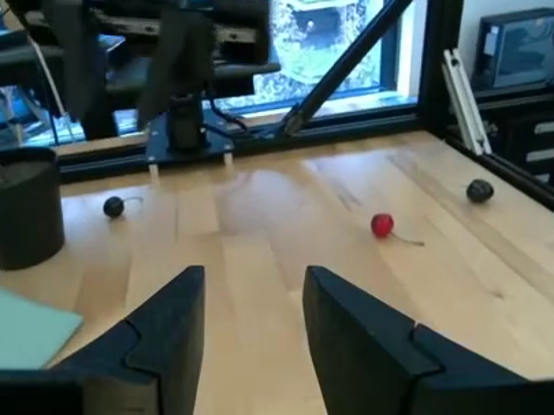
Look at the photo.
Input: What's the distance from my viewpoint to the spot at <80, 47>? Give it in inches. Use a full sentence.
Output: The estimated depth of the spot at <80, 47> from the camera is 11.1 inches.
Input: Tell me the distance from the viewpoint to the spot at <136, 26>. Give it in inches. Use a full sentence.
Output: The estimated depth of the spot at <136, 26> from the camera is 12.0 inches.
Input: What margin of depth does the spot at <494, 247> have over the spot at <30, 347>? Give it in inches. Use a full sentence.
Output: In this image, the spot at <494, 247> is behind the spot at <30, 347> by roughly 4.2 inches.
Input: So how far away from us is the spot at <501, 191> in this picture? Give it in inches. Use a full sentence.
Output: Looking through the camera, the spot at <501, 191> is about 20.7 inches away.
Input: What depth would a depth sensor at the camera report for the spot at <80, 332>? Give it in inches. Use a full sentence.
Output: Seen from the camera, the spot at <80, 332> lies at a depth of 13.9 inches.
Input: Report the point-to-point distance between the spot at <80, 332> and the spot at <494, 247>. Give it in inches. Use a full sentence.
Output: The 3D distance between the spot at <80, 332> and the spot at <494, 247> comes to 14.9 inches.
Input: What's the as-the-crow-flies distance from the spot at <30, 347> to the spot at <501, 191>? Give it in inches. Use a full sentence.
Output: A straight line from the spot at <30, 347> to the spot at <501, 191> would be 19.7 inches long.
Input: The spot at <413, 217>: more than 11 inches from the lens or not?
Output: Yep
